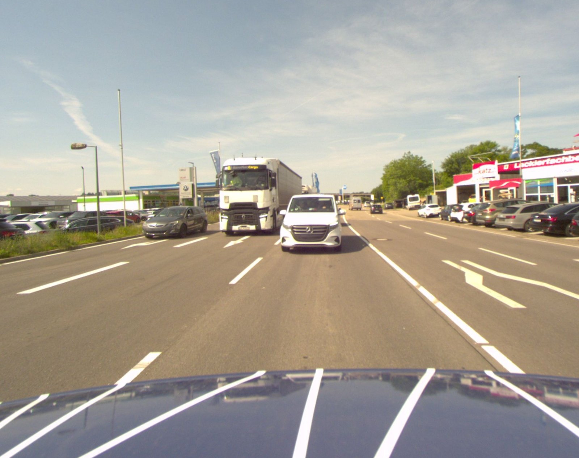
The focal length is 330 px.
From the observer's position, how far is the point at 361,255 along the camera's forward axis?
9.81 m

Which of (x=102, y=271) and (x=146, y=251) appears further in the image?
(x=146, y=251)

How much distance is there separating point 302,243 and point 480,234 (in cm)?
1089

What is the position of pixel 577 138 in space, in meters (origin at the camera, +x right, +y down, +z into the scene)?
(26.44, -8.18, 27.22)

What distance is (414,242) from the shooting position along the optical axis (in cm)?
1267

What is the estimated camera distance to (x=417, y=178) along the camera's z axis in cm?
7065

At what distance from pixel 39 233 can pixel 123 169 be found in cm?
691

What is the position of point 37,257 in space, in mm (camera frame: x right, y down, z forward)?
(-7875, 831, 11350)

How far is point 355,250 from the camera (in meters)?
10.6

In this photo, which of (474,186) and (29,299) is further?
(474,186)

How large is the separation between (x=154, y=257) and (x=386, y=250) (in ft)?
24.9

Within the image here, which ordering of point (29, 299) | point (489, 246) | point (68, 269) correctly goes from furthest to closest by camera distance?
point (489, 246)
point (68, 269)
point (29, 299)

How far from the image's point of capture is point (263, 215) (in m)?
15.7

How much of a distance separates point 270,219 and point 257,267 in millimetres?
7136

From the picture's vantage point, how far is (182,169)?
28077 mm

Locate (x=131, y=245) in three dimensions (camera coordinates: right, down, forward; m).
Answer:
(-6.47, 0.62, 14.59)

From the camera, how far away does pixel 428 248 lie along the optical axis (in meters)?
11.0

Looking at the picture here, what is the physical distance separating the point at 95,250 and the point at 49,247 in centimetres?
139

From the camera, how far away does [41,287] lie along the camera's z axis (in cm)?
766

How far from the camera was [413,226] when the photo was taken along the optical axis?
68.3ft

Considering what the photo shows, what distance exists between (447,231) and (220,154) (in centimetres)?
2401

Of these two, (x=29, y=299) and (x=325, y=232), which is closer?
(x=29, y=299)

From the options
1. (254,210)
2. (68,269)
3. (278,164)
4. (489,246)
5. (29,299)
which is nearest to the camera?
(29,299)
